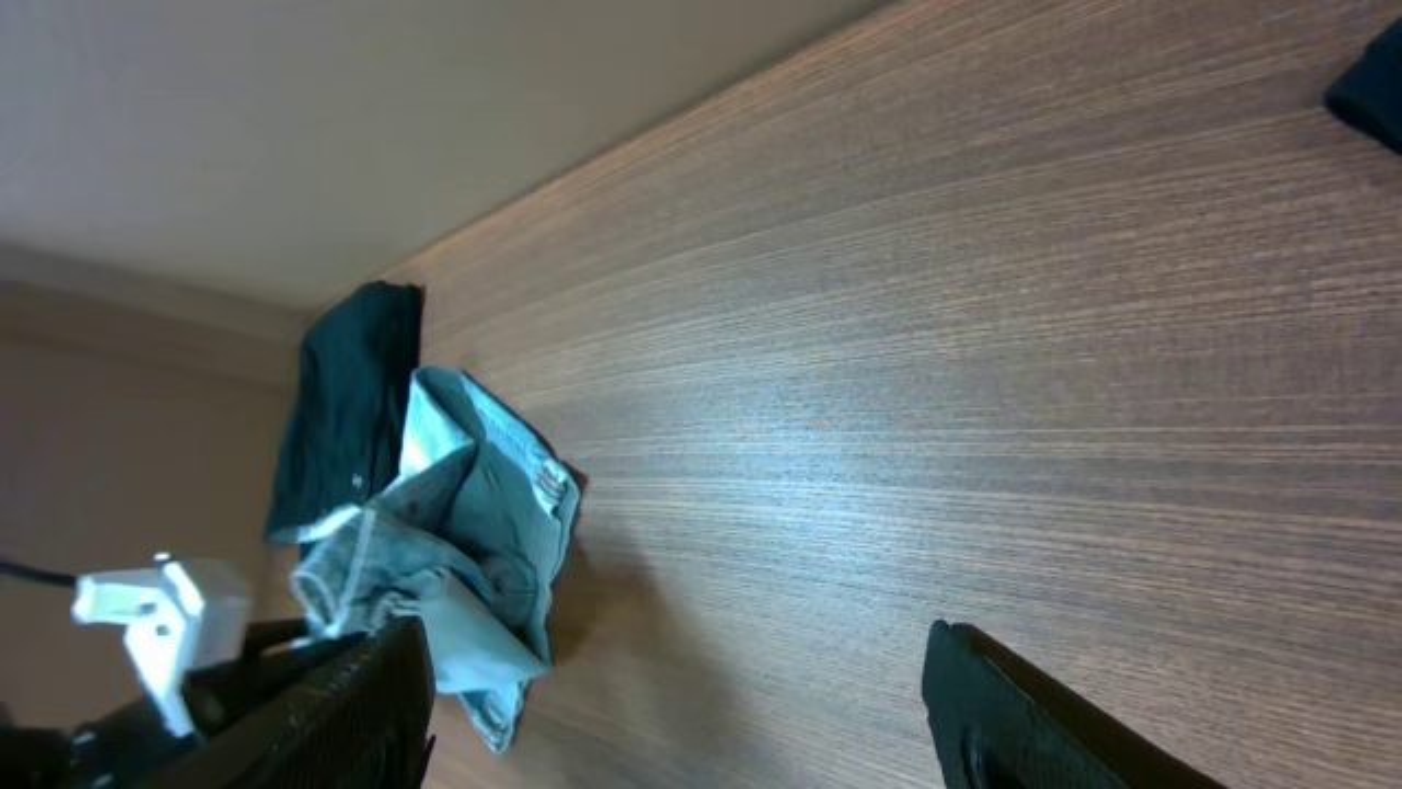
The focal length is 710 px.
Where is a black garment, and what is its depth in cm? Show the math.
Pixel: (338, 459)
Edge pixels: (329, 509), (373, 283)
Size in the image = √((373 - 329)² + (509 - 283)²) = 230 px
Actual size ≈ 22.6 cm
Depth = focal length × actual size / size in the image = 710 × 22.6 / 230 = 69.8 cm
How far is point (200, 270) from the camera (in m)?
0.841
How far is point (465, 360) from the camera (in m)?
0.614
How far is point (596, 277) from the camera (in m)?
0.490
